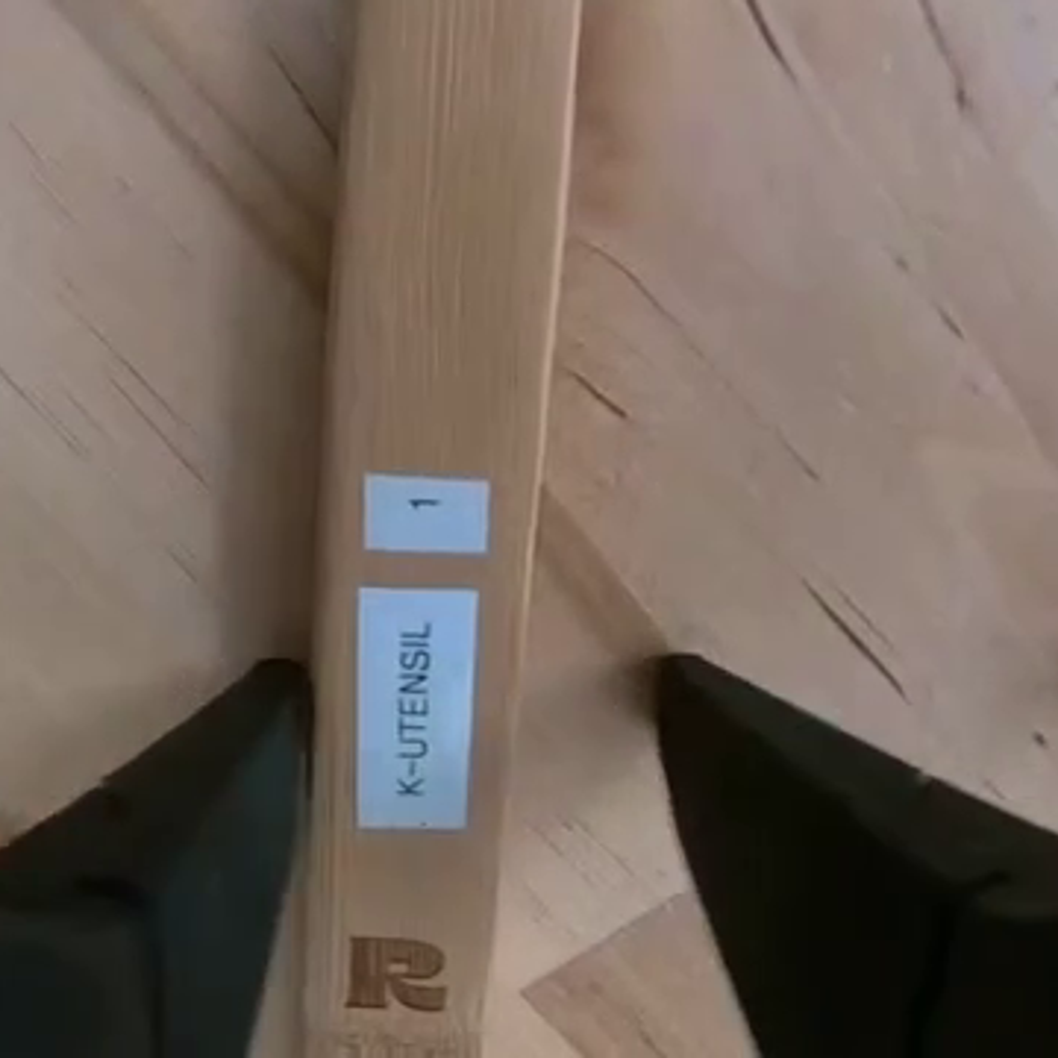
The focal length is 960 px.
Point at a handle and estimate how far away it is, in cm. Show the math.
Position in the image: (430, 468)
Opposite edges: (321, 520), (532, 535)
Span in pixels = sqrt((532 - 321)^2 + (535 - 520)^2) = 212 px
Physical span ≈ 2.0 cm
Distance from the camera = focal length * physical span / span in pixels = 960 * 2.0 / 212 = 9.1 cm
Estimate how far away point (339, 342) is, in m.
0.087
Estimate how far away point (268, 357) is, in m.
0.091
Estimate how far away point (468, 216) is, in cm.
8.2
